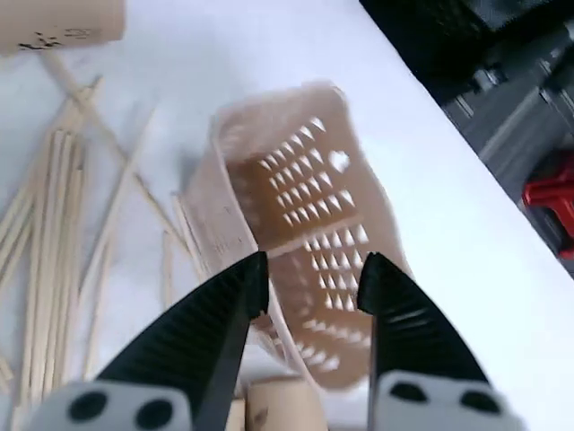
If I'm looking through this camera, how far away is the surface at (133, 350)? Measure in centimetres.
9.1

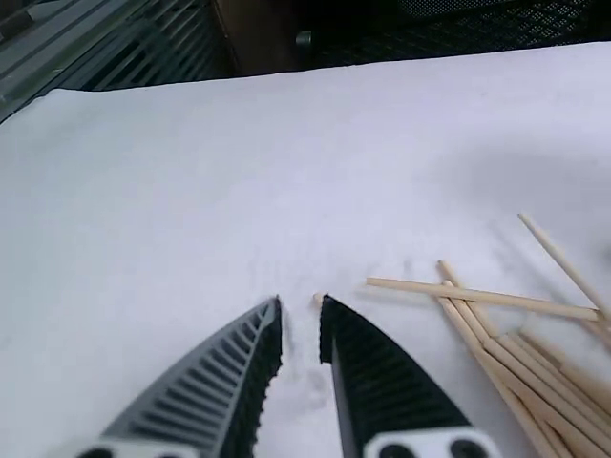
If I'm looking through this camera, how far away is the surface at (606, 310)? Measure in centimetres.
20.4

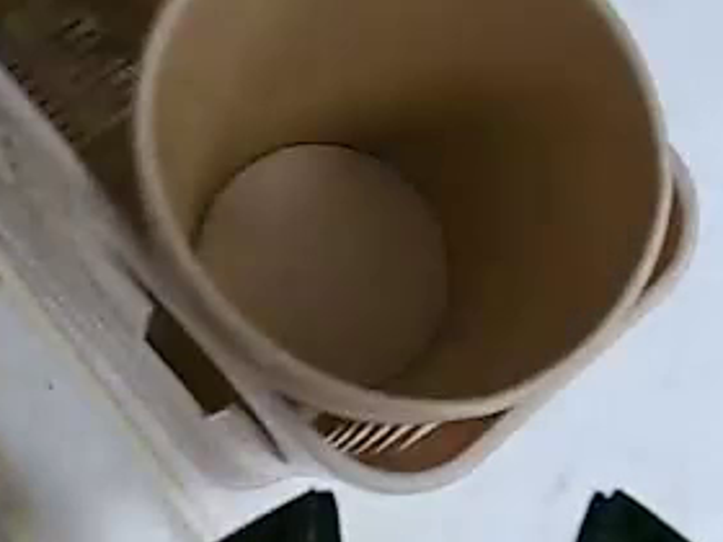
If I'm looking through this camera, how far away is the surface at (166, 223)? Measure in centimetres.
15.5

